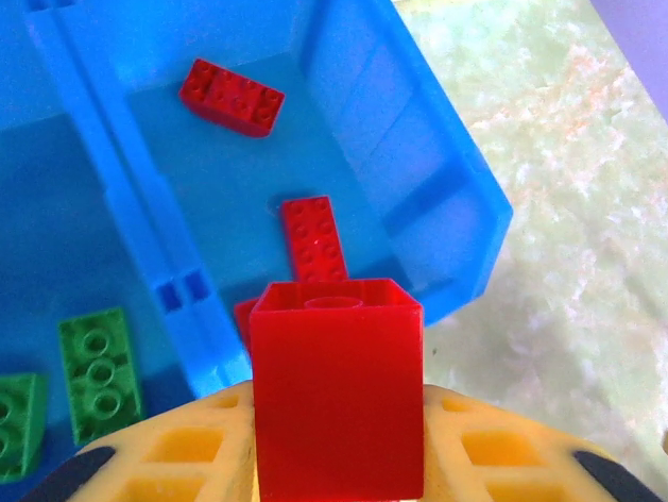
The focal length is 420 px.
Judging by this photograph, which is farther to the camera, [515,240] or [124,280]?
[515,240]

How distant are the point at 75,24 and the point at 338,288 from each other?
163mm

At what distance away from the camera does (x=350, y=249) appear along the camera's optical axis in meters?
0.295

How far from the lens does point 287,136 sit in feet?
0.997

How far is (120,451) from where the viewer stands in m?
0.061

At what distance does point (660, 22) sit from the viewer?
44.3 centimetres

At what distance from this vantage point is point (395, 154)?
25.4 cm

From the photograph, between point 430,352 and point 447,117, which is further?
point 430,352

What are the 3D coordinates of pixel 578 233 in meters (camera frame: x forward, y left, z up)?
(0.352, -0.208, 0.015)

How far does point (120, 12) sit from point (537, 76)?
1.141 ft

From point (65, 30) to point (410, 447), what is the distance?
0.201 metres

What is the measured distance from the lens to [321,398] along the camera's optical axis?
0.243ft

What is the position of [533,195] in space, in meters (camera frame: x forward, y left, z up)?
(0.350, -0.169, 0.047)

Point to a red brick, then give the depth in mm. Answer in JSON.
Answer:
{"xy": [336, 389], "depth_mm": 74}

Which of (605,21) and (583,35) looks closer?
(583,35)

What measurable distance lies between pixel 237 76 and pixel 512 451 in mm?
278

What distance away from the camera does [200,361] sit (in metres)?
0.151

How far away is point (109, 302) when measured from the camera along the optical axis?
24.7 cm
